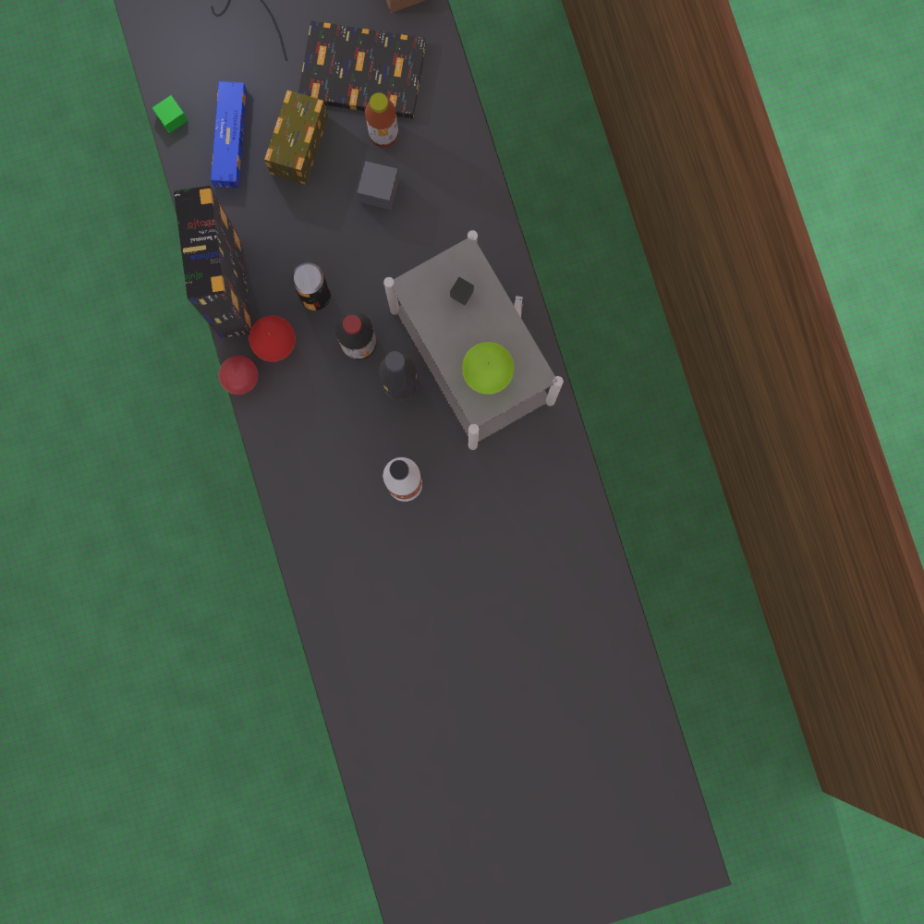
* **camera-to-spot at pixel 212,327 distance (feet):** 8.0
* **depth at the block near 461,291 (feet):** 7.4
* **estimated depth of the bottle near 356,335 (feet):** 7.8
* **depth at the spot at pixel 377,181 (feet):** 8.2
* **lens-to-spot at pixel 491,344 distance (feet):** 7.4
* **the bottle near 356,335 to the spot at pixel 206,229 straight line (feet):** 1.0
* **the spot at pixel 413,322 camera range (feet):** 7.6
